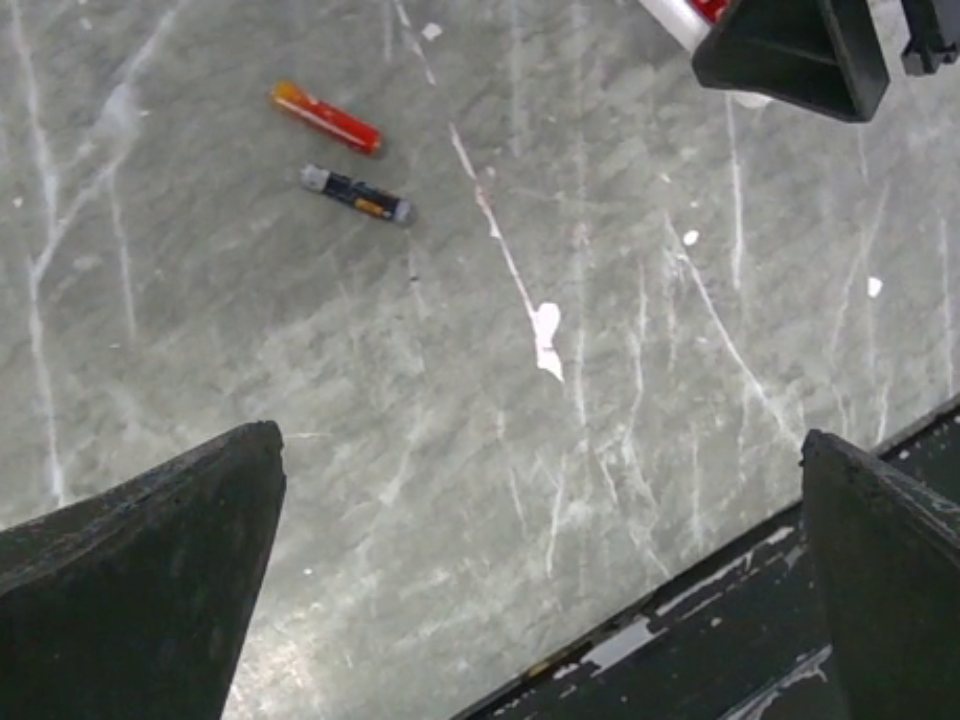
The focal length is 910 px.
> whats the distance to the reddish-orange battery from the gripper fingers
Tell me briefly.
The gap between the jaw tips and the reddish-orange battery is about 23.5 cm.
